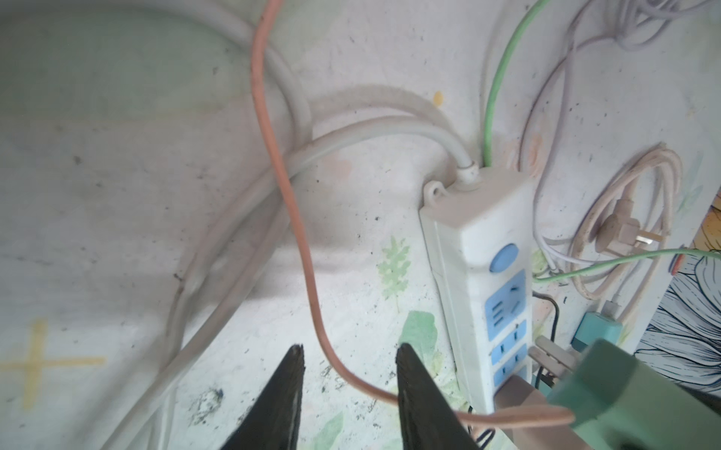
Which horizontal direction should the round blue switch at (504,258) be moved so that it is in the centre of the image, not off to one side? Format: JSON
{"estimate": "left"}
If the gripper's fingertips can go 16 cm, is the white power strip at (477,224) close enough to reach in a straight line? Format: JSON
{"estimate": true}
